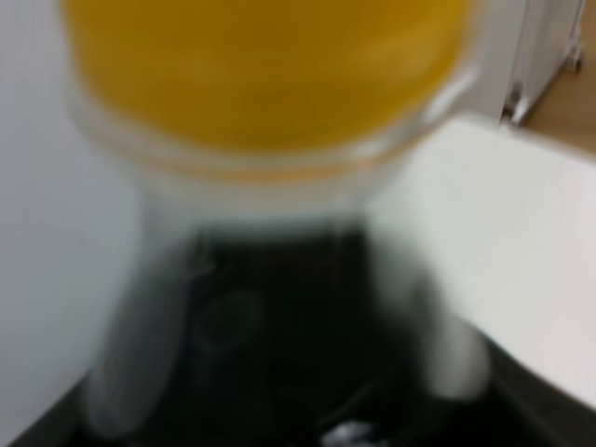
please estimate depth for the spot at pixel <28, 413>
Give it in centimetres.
29.0 centimetres from the camera.
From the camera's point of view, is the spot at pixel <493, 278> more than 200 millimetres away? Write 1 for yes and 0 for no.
1
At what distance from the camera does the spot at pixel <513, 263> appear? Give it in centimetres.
Its depth is about 36.6 centimetres.
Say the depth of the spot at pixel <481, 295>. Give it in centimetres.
34.5 centimetres.
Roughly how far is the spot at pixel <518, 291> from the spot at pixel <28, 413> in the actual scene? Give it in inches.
Straight line: 11.1 inches.
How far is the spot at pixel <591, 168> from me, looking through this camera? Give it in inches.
It's about 17.3 inches away.
